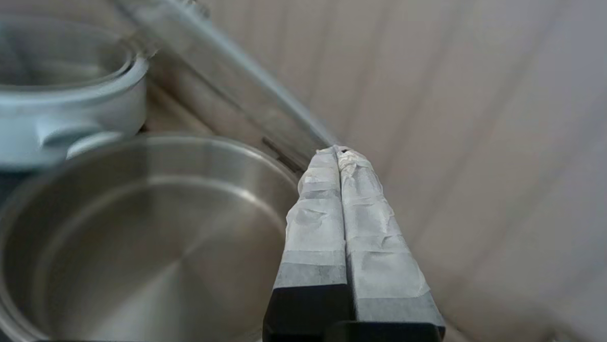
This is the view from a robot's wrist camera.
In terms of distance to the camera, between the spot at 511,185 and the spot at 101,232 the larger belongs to the spot at 101,232.
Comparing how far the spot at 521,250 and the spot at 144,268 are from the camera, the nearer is the spot at 521,250.
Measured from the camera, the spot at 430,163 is 14.6 inches away.
